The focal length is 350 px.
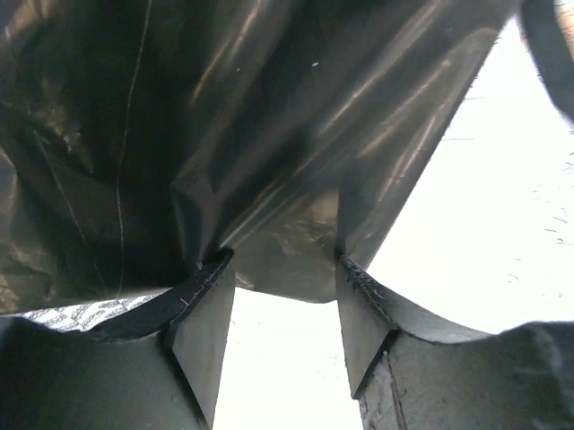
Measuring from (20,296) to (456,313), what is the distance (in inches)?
9.49

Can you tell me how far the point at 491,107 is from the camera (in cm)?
19.2

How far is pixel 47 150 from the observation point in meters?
0.117

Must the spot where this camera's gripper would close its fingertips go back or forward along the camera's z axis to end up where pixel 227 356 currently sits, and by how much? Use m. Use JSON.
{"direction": "forward", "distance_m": 0.030}

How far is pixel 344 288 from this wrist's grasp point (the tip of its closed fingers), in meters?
0.034

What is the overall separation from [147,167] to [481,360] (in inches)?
4.60

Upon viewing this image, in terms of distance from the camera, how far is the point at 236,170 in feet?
0.455

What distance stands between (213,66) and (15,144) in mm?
72

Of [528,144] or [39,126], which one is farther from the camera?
[528,144]

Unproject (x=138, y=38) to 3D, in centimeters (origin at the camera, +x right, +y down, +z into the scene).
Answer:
(-5.0, -6.0, 11.5)

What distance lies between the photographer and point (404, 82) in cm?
16.3

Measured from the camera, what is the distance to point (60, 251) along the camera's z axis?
0.128m

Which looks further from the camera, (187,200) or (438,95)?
(438,95)

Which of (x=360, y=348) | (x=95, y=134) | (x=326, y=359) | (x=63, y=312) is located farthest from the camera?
(x=326, y=359)

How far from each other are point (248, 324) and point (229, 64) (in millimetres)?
122

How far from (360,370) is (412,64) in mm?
138

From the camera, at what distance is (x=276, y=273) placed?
6.62 inches

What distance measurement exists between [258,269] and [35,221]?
0.089 meters

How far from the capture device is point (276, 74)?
5.38 inches

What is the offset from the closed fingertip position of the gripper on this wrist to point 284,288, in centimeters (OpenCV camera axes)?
(0.0, 1.5, 2.5)

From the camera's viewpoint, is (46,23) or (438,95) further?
(438,95)

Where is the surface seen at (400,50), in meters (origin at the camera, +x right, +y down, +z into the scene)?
(0.050, -0.076, 0.156)

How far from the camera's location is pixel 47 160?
118mm

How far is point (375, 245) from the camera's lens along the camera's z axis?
0.614ft

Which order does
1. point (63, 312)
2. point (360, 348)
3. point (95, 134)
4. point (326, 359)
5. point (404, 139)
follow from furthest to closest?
point (326, 359)
point (404, 139)
point (63, 312)
point (95, 134)
point (360, 348)

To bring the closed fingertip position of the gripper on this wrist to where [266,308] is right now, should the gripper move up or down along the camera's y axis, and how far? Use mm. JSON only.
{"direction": "down", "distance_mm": 27}

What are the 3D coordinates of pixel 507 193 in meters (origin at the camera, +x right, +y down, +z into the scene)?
(0.137, -0.015, 0.217)
